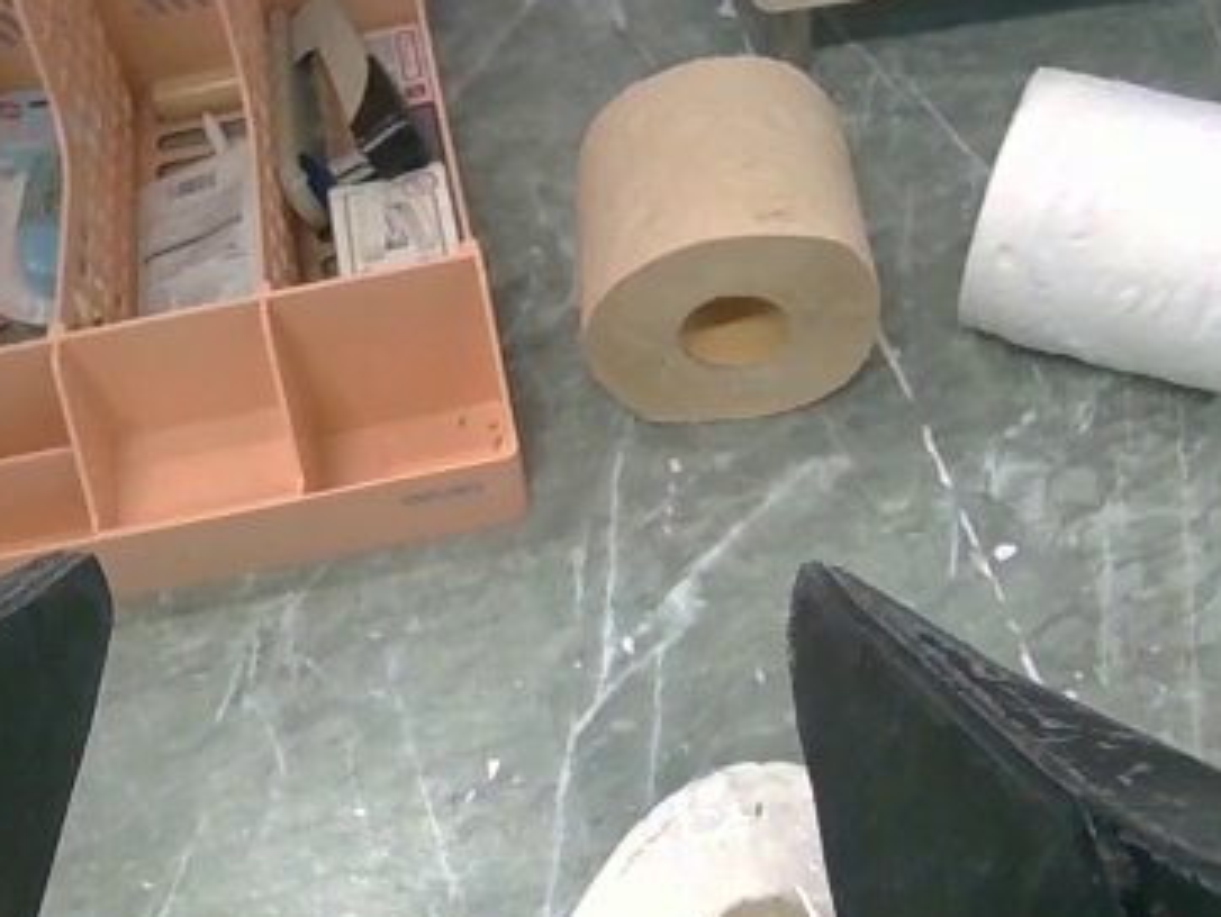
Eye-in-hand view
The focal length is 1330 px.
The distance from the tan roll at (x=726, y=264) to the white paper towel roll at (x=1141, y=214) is 147 mm.
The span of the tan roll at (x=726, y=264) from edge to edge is 106 mm.
